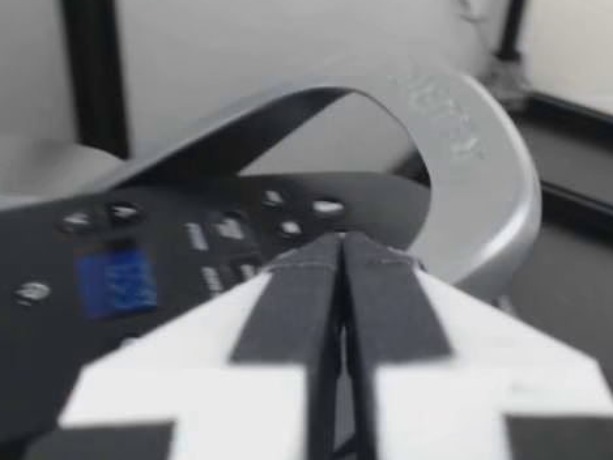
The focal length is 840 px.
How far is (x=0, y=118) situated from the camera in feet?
1.25

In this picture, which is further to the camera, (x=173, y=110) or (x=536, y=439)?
(x=173, y=110)

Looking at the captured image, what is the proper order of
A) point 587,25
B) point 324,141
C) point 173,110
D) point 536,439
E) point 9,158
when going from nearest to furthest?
point 536,439 < point 9,158 < point 173,110 < point 324,141 < point 587,25

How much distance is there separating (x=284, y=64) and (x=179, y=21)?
0.11m

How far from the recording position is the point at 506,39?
773 mm

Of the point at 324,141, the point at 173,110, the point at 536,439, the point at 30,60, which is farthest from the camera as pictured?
the point at 324,141

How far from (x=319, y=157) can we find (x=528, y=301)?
0.616ft

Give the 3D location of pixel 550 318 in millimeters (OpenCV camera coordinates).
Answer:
(176, 64, 595)

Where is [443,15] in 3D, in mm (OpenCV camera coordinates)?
(111, -175, 671)

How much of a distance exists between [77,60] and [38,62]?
0.02 m

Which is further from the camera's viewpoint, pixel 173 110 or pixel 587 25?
pixel 587 25

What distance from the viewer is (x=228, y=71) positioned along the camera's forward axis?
0.49m

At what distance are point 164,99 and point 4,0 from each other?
0.12 meters

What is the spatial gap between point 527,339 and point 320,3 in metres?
0.48

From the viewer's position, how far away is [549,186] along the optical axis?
2.277ft

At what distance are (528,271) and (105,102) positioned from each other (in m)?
0.36

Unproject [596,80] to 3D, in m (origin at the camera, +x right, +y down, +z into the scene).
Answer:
(0.287, -0.148, 0.809)

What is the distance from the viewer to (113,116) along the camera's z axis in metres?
0.41

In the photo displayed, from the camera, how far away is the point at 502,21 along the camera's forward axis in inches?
30.21

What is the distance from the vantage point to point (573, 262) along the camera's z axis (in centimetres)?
64.6

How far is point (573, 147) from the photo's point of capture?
2.489 feet

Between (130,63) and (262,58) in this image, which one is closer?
(130,63)

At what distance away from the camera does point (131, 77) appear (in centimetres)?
42.2
